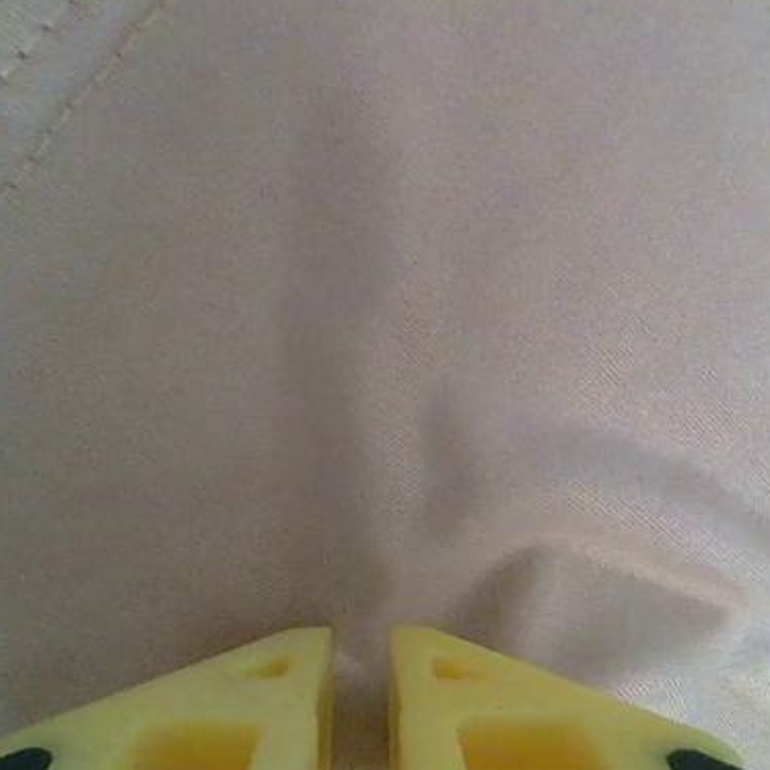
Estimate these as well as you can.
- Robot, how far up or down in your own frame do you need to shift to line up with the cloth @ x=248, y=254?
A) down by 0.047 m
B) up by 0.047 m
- B
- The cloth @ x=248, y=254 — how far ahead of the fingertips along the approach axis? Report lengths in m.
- 0.010 m
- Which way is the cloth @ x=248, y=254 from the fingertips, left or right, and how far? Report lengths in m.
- left by 0.011 m
